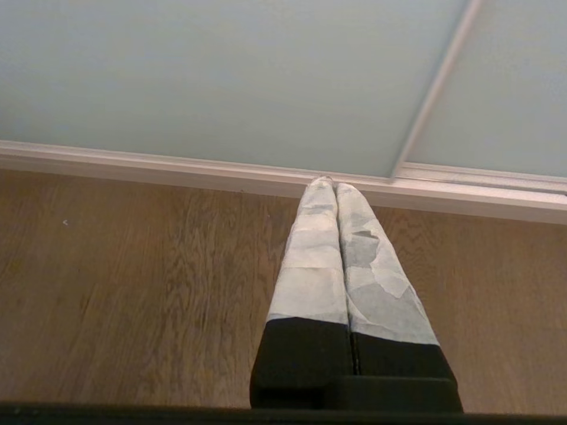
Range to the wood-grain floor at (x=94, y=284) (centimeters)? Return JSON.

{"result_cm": 69.7}

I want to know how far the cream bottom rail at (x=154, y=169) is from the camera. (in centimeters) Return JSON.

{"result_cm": 75.2}

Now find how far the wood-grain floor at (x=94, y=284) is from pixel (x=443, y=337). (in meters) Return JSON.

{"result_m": 0.634}

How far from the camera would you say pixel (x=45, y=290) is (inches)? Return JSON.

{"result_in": 27.2}

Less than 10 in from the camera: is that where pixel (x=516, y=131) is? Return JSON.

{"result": false}

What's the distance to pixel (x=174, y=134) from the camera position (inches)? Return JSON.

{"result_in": 26.2}

